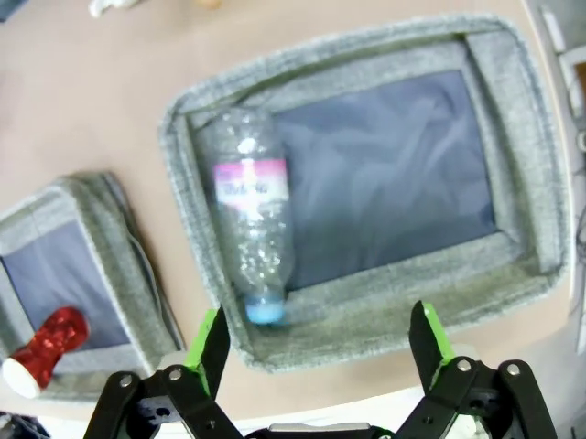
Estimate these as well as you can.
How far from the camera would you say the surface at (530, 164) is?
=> about 0.217 m
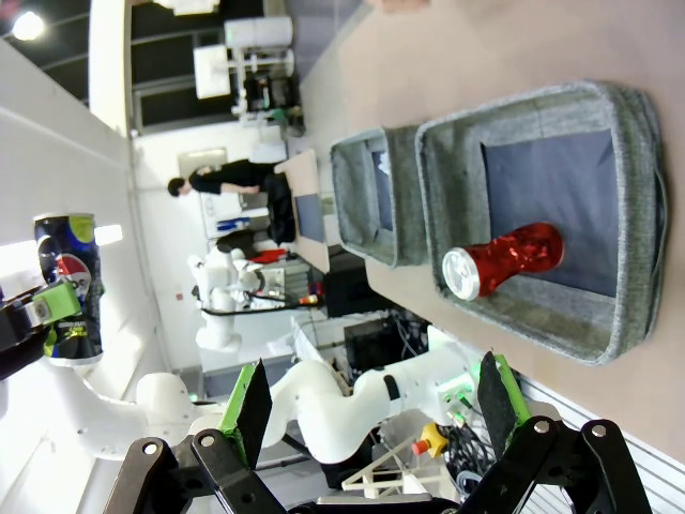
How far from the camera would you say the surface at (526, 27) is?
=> about 0.334 m
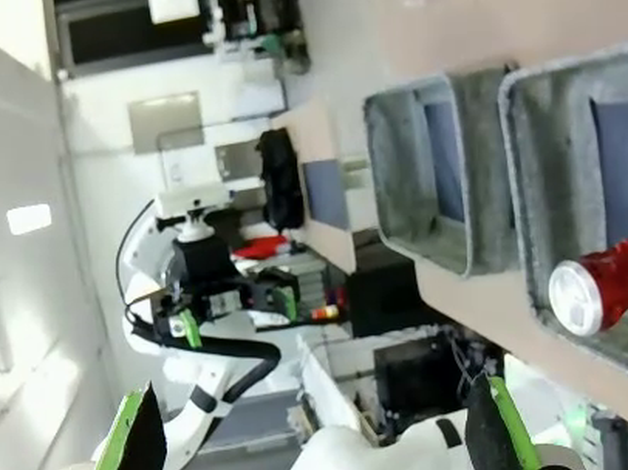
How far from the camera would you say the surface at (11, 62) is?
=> about 4.096 m
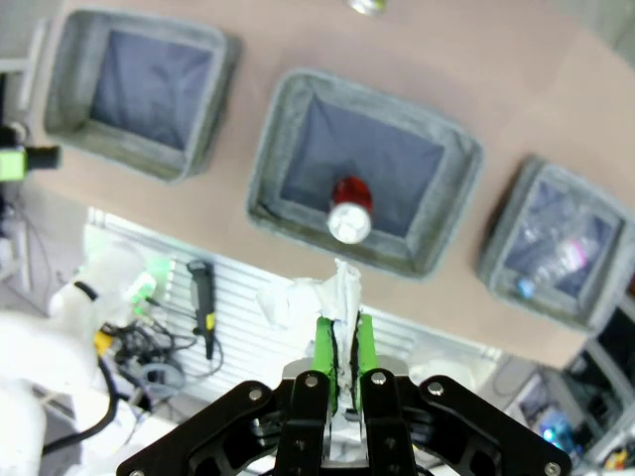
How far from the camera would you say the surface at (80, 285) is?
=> about 0.595 m
